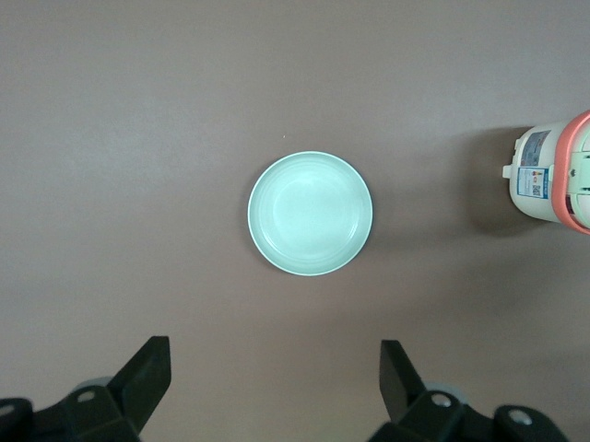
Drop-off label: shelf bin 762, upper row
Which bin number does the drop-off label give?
Bin 762
The plate at 311,215 closer than 50 inches to the lens?
Yes.
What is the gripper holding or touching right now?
Nothing
what is the distance from camera to the spot at 197,169 minus the distance to the spot at 163,353
Tell me briefly.
16.2 inches more distance.
Estimate the distance from the camera to the spot at 553,176. Answer in a sentence.
It's roughly 17.3 inches from the lens.
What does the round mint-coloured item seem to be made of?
It looks like plastic
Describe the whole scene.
A round, pale green plate lies near the middle of a plain greyish surface. At the right edge, part of a white object with a pinkish-red band and some labels is visible. Two black gripper fingers show at the bottom of the picture.
